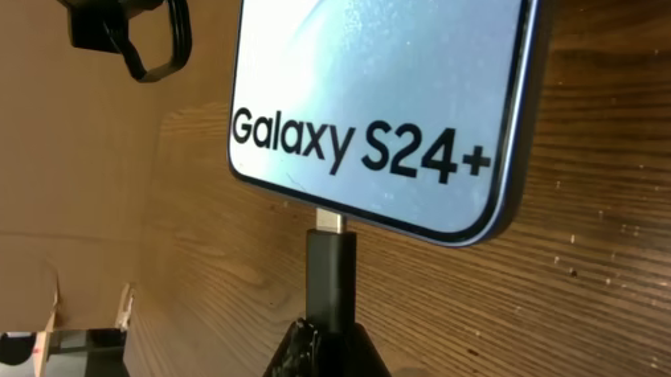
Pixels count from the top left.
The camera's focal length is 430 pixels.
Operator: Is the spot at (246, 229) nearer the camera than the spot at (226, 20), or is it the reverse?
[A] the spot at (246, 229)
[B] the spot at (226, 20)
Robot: [A]
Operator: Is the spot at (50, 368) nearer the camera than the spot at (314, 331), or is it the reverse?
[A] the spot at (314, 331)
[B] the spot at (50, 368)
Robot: [A]
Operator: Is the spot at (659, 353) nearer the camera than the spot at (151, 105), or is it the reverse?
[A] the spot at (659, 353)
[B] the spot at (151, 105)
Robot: [A]
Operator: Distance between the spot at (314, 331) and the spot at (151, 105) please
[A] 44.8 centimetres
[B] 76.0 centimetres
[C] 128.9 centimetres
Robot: [B]
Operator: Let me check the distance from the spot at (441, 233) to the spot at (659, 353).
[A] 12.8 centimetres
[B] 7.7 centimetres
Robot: [A]
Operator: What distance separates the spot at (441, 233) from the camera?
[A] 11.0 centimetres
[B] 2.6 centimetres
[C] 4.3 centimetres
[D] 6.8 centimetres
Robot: [D]
